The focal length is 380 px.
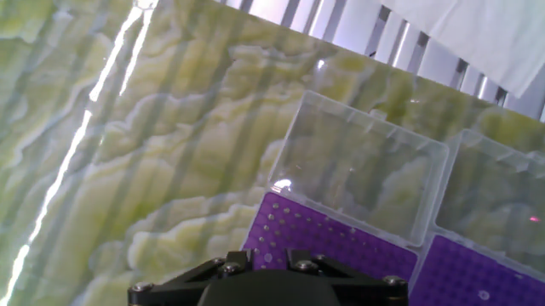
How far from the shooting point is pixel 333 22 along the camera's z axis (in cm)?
32.1

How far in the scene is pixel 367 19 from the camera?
12.78 inches

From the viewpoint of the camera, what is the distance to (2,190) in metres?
0.288

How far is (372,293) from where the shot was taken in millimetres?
118
